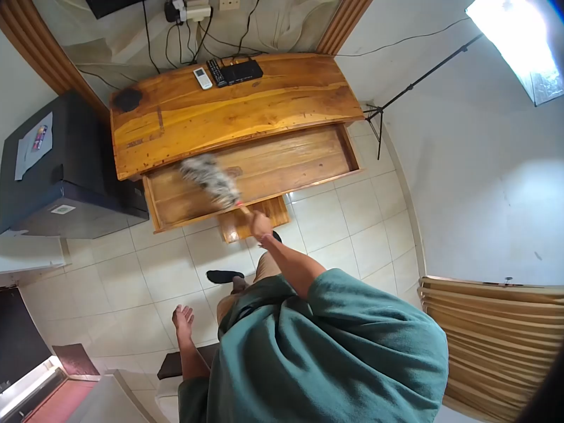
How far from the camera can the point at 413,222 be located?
1.935 m

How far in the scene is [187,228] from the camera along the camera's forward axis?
4.625 feet

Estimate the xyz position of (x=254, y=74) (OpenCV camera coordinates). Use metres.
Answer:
(-0.108, -0.617, 0.832)

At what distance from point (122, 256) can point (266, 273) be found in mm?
1212

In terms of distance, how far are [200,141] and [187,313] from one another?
0.680 m

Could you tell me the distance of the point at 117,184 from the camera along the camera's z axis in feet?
3.027

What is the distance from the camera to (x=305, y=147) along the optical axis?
1016mm

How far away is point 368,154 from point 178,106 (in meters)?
1.740

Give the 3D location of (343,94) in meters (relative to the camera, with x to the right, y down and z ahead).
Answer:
(0.330, -0.595, 0.970)

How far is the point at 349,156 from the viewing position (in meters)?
1.056

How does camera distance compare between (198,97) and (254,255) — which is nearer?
(198,97)

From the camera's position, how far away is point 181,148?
74.6 cm

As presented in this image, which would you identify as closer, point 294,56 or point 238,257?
point 294,56

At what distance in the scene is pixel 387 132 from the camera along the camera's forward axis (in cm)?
185.0

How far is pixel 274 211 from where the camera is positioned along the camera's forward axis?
1.190 meters

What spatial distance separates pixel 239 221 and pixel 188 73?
2.558 feet

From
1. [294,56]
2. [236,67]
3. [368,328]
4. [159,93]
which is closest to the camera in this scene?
[368,328]

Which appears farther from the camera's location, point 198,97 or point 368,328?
point 198,97

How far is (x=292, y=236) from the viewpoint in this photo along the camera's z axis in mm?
1564

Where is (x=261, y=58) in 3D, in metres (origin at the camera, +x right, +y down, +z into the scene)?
(-0.080, -0.734, 0.849)

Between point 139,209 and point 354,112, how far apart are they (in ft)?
4.594

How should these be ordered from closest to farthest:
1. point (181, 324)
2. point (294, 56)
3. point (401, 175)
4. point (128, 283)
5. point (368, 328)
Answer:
1. point (368, 328)
2. point (181, 324)
3. point (294, 56)
4. point (128, 283)
5. point (401, 175)

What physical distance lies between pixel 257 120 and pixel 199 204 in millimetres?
421
